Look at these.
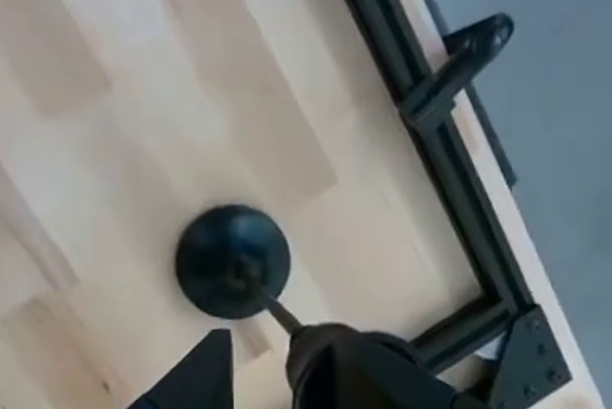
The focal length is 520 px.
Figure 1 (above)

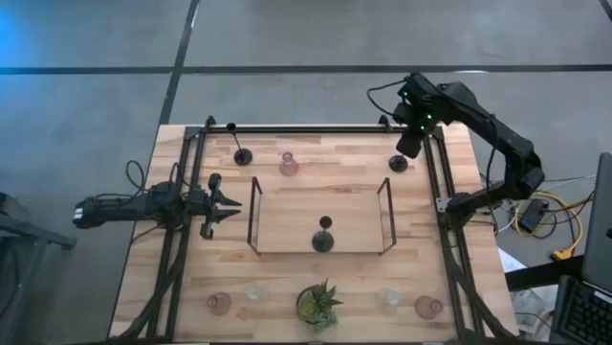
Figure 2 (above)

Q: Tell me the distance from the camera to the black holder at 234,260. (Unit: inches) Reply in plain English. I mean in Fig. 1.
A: The black holder at 234,260 has a depth from the camera of 12 in.
